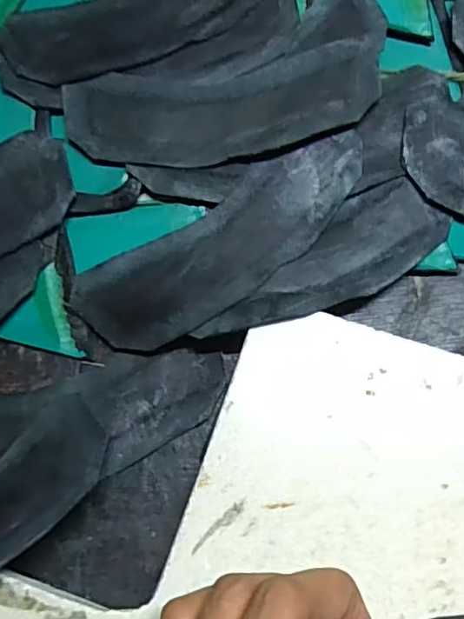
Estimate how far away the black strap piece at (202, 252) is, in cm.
25.8
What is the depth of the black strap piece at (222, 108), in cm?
26.5
